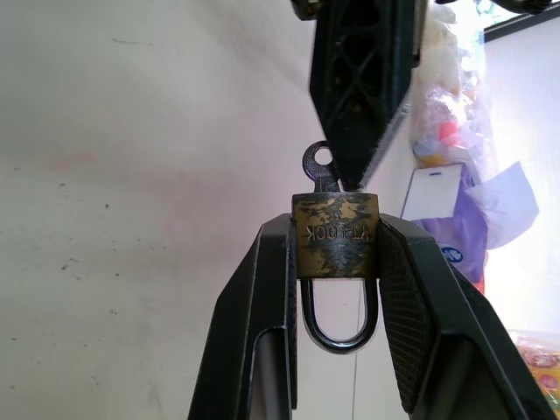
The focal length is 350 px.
**Question:** Check whether the distance from the camera to the small key at (321, 168) is below 60 mm.
[a] Yes
[b] No
**Answer:** b

**Question:** Give me the direct distance from point (417, 385) to the small key at (321, 168).
[a] 37 mm
[b] 146 mm
[c] 58 mm
[d] 92 mm
**Answer:** c

**Question:** For this image, determine the depth of the brass padlock at (338, 234).
[a] 90 mm
[b] 49 mm
**Answer:** a

**Question:** Estimate how far from the lens point (185, 71) is.
[a] 81 mm
[b] 168 mm
[c] 350 mm
**Answer:** b

